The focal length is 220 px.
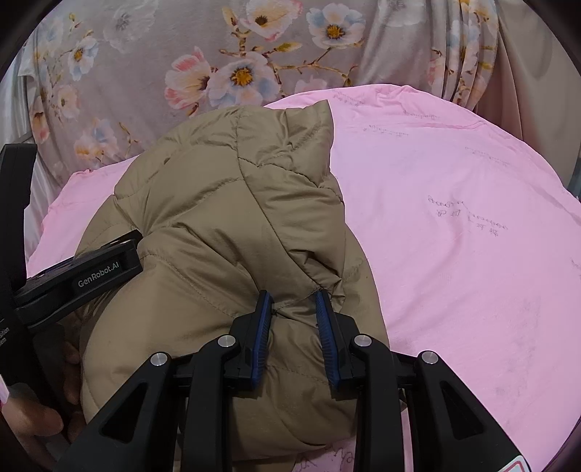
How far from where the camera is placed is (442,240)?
163 mm

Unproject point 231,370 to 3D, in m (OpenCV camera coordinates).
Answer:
(-0.020, 0.042, 0.064)

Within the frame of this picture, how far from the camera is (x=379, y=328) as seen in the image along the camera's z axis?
10.5 cm

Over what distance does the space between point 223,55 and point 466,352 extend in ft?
2.547

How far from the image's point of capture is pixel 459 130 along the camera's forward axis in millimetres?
357

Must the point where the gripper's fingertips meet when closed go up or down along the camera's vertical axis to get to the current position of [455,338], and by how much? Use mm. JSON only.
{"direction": "down", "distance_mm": 24}

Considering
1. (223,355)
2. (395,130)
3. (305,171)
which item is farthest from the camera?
(395,130)

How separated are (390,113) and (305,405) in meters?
0.637

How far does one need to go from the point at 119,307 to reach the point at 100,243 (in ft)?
0.319

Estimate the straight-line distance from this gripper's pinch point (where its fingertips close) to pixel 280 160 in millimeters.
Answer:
92

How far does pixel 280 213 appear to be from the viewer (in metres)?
0.126

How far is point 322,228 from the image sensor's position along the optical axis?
123 mm

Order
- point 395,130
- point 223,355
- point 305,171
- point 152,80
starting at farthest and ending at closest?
point 152,80
point 395,130
point 305,171
point 223,355

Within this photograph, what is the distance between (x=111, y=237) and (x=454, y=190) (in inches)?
14.16

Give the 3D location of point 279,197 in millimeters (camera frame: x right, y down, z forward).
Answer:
(-7, -27, 128)

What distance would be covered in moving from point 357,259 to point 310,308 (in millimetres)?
41

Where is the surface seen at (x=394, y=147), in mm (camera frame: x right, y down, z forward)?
(168, -158, 319)

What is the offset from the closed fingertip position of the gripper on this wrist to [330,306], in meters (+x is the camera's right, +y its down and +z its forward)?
(0.016, -0.008, -0.031)

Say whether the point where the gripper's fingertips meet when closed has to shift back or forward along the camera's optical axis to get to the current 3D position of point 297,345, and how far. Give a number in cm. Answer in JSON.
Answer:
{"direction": "back", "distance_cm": 2.5}

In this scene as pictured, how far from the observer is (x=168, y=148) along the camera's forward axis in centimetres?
18.9

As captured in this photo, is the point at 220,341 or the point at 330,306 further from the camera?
the point at 330,306

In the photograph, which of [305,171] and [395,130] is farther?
[395,130]

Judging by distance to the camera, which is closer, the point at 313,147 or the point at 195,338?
the point at 195,338

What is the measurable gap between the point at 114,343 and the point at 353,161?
32.7cm

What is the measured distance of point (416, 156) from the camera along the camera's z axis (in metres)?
0.288

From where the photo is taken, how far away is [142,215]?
0.158 metres

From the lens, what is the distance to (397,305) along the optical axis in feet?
0.441
